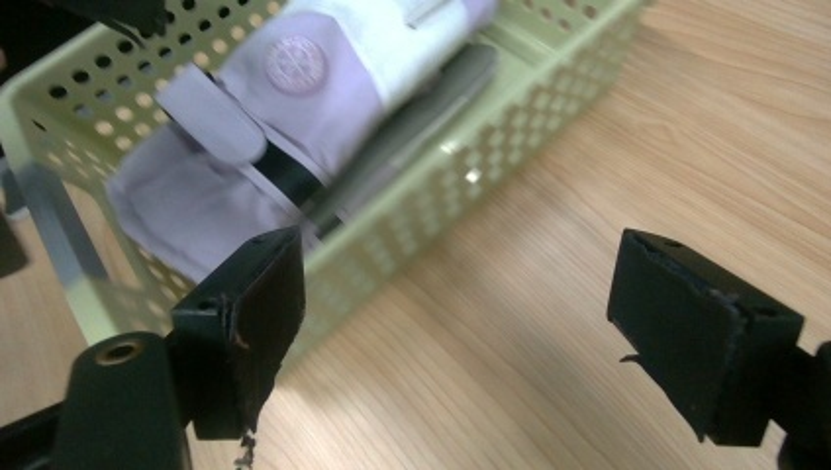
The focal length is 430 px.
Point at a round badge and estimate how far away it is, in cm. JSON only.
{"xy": [294, 61], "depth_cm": 20.5}
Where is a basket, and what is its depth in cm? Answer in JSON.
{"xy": [79, 112], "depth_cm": 25.0}
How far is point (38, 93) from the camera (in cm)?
22.9
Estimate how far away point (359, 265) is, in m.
0.190
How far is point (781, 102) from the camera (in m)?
0.239
